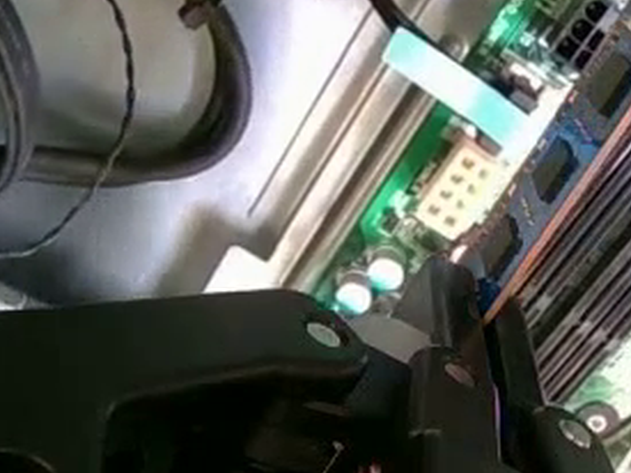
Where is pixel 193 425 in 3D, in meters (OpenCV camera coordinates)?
(-0.013, 0.020, 0.097)

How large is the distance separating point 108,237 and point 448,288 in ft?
0.388

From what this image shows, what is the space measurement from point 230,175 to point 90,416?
0.151 m

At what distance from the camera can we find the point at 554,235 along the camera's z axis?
14.3 centimetres

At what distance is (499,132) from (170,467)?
104mm

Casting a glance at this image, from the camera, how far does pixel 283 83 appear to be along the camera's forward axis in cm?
21.6

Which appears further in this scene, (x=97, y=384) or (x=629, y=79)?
(x=629, y=79)

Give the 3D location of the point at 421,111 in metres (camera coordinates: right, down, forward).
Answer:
(0.024, -0.028, 0.206)

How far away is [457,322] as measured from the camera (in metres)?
0.136

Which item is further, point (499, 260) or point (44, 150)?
point (44, 150)

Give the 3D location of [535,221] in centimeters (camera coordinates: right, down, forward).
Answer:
(3.6, -0.2, 14.5)

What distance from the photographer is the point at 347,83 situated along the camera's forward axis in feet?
0.699

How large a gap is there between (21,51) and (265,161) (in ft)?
0.195

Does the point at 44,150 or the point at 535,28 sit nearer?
the point at 535,28

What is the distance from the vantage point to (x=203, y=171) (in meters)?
0.221

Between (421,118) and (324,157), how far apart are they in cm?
2.8

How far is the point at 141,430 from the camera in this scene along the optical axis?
0.292 feet

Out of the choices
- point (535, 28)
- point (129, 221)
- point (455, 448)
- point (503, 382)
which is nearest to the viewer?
point (455, 448)

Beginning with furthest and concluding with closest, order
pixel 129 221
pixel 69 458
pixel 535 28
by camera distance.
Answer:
pixel 129 221 > pixel 535 28 > pixel 69 458

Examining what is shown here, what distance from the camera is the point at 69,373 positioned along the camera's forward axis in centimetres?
8.3

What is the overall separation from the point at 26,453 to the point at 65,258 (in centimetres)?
17.5

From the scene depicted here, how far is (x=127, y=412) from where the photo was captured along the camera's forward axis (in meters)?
0.085

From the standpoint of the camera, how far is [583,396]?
22.3 cm
